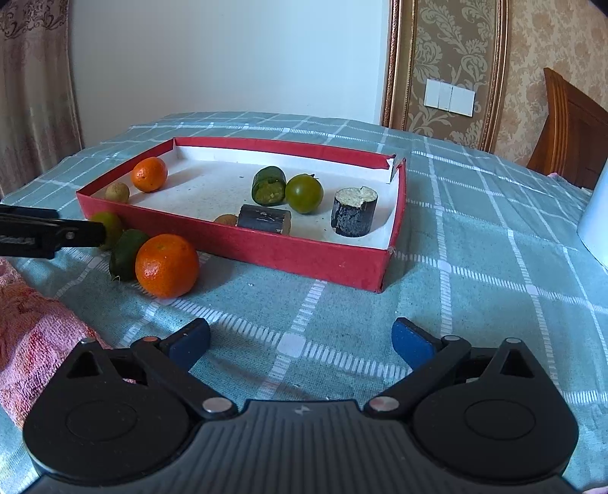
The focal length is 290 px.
> Is the green tomato near (303, 191) small enough across to fit between gripper fingers set to 6 cm?
Yep
> Which way sideways should the yellow fruit near (117, 192) move so that it sits halfway across the photo horizontally?
right
> Relative to where the green tomato near (303, 191) is, is the red box near (199, 163) farther from the lens or closer to it?
farther
> To get the red box near (199, 163) to the horizontal middle of the wrist-camera image, which way does it need to be moved sideways?
right
